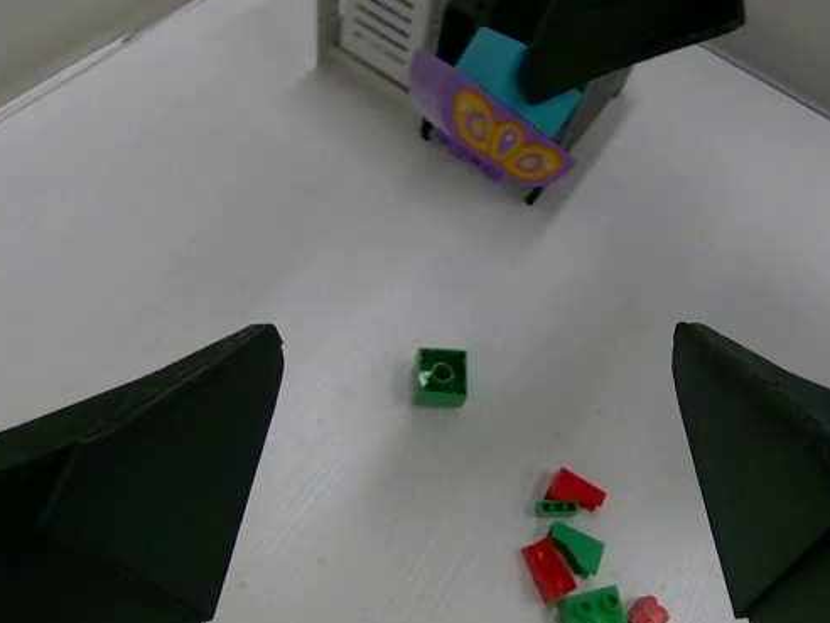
Prompt: Moving at the same steady speed straight from the camera, which could the gripper reach first, the teal lego at (490, 61) or the green brick at (581, 547)?
Response: the teal lego

Prompt: Suppose the lens is sharp at the distance of the green brick at (581, 547). Is the teal lego at (490, 61) blurry from being behind the focus or in front of the focus?
Response: in front of the focus

Prompt: If the gripper pulled the green brick at (581, 547) sideways toward itself, which way would the green brick at (581, 547) slide, left or right, from the camera's view?
Response: left

Prompt: Suppose the green lego at (591, 615) is slid to the left in the camera's view while the gripper stays still. Relative to the gripper, is the green lego at (591, 615) moving toward it or away from it?
Response: toward it

